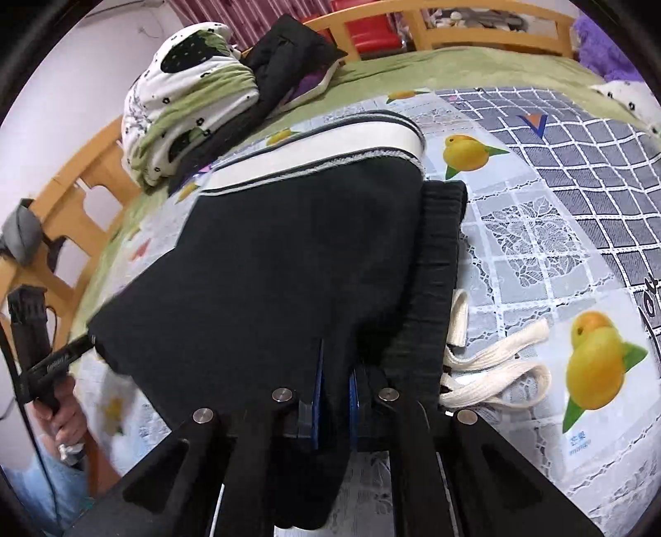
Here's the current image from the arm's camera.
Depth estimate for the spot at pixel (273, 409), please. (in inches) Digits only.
2.7
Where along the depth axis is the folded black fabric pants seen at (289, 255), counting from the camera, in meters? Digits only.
0.146
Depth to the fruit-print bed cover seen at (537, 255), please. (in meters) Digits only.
0.143
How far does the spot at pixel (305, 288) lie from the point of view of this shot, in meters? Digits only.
0.132
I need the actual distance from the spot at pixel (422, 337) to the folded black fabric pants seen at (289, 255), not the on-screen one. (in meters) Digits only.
0.086
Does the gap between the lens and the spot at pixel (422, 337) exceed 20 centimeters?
No
